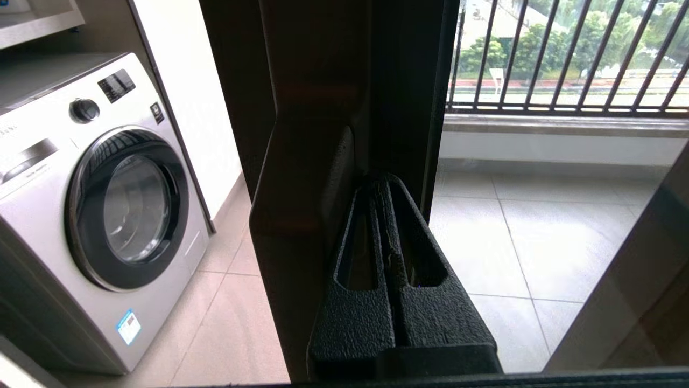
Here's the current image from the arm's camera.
Is the surface at x=239, y=224 at less than 0.8 meters from the camera?
1. No 2. Yes
1
Is the surface at x=575, y=306 at less than 1 meter from the camera?
1. Yes 2. No
2
The surface at x=575, y=306 is how far from the surface at x=239, y=224?
1. 1.50 meters 2. 0.77 meters
1
